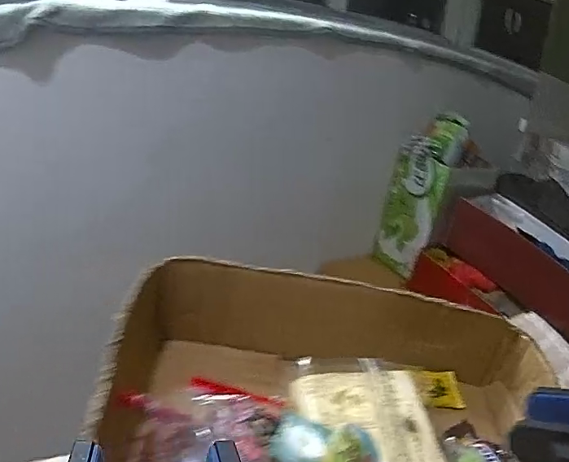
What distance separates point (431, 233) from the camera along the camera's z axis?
906mm

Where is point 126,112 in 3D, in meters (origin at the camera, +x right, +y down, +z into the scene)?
(-0.183, -0.148, 0.578)

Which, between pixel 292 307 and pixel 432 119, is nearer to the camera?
pixel 292 307

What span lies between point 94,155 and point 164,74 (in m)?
0.133

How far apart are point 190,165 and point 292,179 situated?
0.607 feet

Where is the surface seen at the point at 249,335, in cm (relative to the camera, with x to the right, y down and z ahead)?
(-2.2, 6.7, 31.6)

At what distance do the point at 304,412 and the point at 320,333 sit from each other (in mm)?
84

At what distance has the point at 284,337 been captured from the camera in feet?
1.043

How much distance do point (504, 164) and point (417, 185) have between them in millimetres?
439

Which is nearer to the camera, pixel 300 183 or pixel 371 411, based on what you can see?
pixel 371 411

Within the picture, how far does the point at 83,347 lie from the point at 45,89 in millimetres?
385

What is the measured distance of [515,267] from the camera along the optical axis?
821mm

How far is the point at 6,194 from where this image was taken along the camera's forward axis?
0.522m

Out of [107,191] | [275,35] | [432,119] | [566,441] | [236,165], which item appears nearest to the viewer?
[566,441]

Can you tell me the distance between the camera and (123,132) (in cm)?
58.7

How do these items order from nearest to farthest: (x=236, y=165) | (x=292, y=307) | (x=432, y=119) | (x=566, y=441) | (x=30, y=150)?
(x=566, y=441) < (x=292, y=307) < (x=30, y=150) < (x=236, y=165) < (x=432, y=119)

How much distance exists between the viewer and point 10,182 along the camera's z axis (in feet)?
1.709

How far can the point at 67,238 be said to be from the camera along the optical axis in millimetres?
596

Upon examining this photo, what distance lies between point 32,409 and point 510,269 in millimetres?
840

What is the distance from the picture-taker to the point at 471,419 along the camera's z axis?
0.309 meters

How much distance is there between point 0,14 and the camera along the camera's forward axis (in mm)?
432

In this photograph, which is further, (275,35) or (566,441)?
(275,35)

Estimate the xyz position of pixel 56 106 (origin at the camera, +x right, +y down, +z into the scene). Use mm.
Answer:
(-249, -151, 521)
